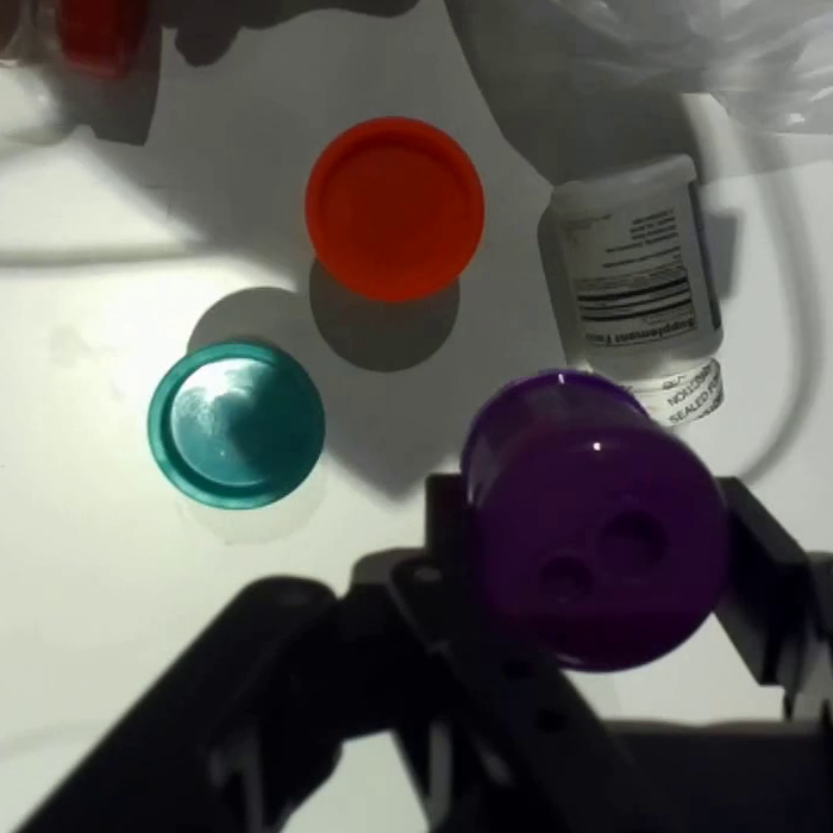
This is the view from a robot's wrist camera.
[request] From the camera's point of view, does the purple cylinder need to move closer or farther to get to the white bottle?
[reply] Farther
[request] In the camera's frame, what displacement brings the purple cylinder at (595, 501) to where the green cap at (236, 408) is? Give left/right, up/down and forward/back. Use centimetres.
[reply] Left 8.3 centimetres, then up 1.5 centimetres, then forward 10.8 centimetres
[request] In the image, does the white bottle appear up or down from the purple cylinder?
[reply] Up
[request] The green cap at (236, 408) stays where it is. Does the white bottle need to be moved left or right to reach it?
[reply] Left
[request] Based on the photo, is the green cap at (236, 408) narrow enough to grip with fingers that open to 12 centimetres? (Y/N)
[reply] Y
